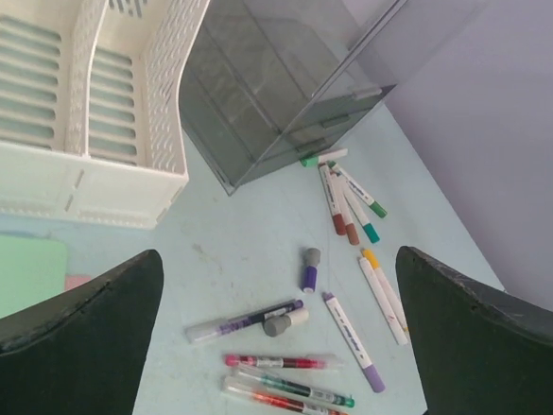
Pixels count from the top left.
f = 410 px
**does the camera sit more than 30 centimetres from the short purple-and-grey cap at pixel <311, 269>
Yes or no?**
Yes.

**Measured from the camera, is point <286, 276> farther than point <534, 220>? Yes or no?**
No.

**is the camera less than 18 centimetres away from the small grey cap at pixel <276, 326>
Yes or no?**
No.

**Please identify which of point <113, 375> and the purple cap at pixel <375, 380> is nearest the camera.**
Point <113, 375>.

